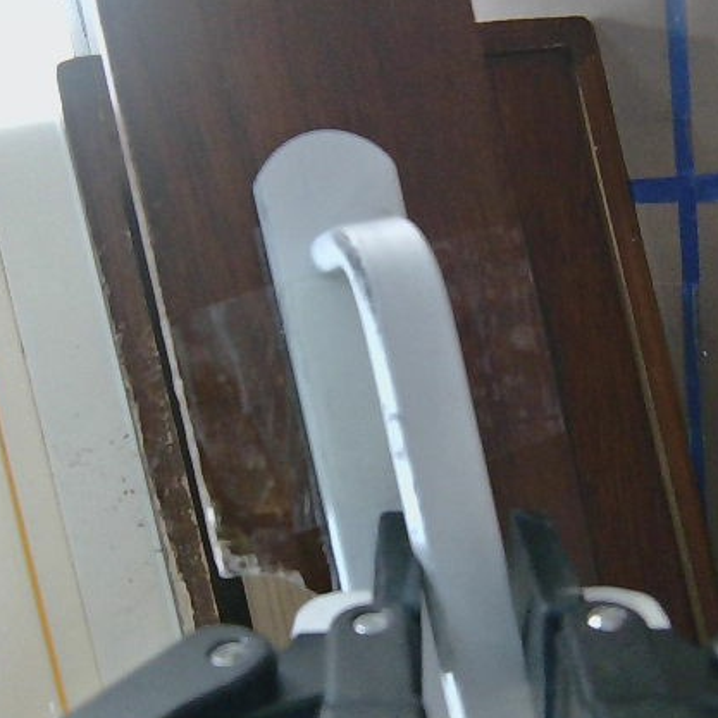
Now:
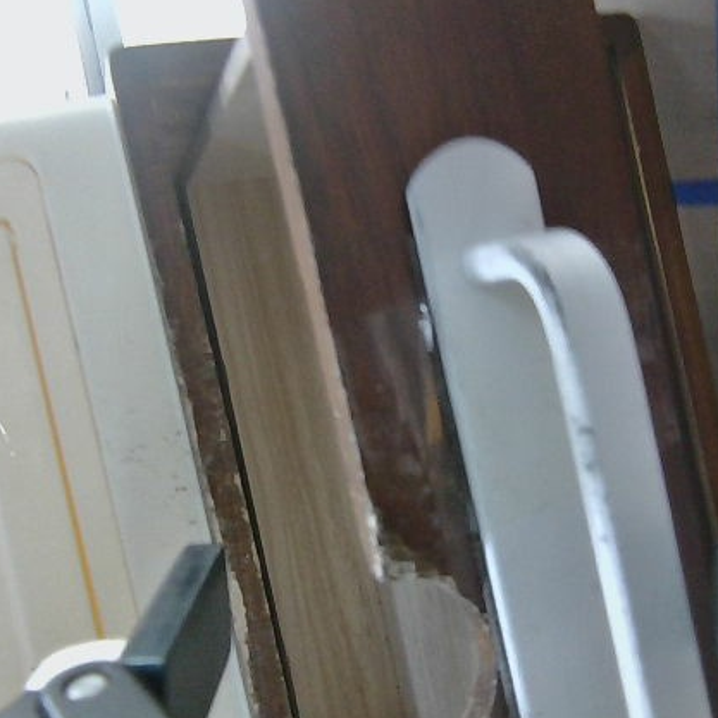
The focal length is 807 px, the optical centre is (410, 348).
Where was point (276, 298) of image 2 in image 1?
hidden
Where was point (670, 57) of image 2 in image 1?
[624, 56]
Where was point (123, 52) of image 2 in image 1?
[69, 64]
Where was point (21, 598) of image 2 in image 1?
out of view
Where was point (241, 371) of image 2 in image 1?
hidden
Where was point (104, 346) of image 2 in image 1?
[51, 352]
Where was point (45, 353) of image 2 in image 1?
out of view
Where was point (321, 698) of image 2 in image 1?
hidden
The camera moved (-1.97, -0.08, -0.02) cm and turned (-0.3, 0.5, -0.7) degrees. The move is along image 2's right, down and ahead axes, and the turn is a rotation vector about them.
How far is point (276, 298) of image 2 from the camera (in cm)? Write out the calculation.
Same point in image 1: hidden, so can't triangulate
Depth ≈ 27.1 cm
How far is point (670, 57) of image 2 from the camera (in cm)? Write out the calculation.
Same point in image 1: (624, 56)
Lens distortion: small
Corrected for the turn = (624, 56) rotated by (0.3, -0.5, 0.7) degrees = (620, 54)
Shift in x = 620 − 670 = -50 px
Pixels from centre = 620 − 410 = 210 px
Depth = (focal length × move right − pixels from centre × move ahead) ÷ shift = (807 × (-1.97) − 210 × (-0.02)) ÷ (-50) = (-1589.79 − (-4.2)) ÷ (-50) = -1585.59 ÷ (-50) = 31.7 cm
